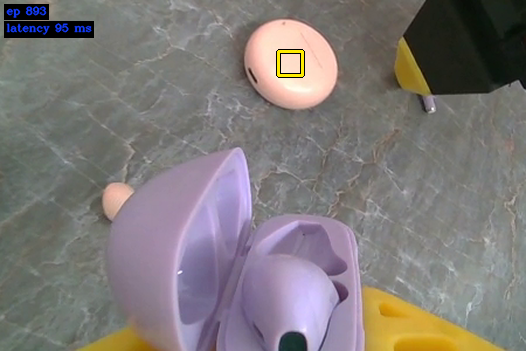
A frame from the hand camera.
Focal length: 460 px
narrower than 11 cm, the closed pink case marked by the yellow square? yes
